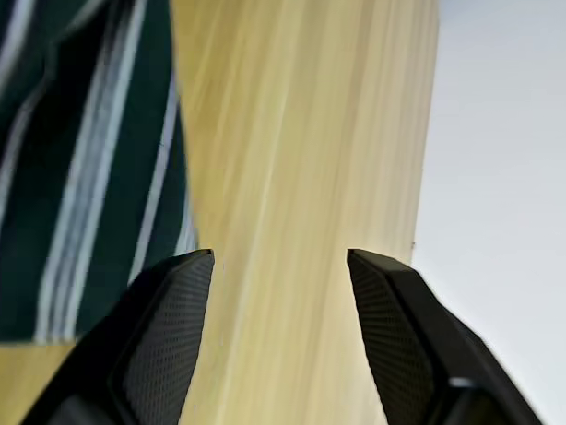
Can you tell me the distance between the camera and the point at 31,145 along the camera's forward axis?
86mm

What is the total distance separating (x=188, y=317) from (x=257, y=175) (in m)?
0.114

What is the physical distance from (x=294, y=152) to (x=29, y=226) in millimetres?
163

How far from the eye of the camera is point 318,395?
0.266m

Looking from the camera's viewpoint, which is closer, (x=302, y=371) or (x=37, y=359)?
(x=37, y=359)

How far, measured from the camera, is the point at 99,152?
0.330 feet

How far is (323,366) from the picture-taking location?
0.272 meters

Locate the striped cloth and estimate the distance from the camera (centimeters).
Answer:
(69,158), 9.4 centimeters

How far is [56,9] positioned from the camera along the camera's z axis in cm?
8.7

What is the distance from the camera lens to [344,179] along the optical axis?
0.301 m

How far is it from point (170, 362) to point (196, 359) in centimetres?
2.1

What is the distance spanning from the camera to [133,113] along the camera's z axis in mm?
109

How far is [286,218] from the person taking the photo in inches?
8.21

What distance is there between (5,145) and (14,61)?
24mm

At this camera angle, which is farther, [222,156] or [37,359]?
[222,156]

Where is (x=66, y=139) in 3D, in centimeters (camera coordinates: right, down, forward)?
(-7.1, -2.4, 9.3)

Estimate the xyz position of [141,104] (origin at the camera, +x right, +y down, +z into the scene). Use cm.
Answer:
(-5.5, -4.2, 11.2)

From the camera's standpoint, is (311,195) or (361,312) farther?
(311,195)
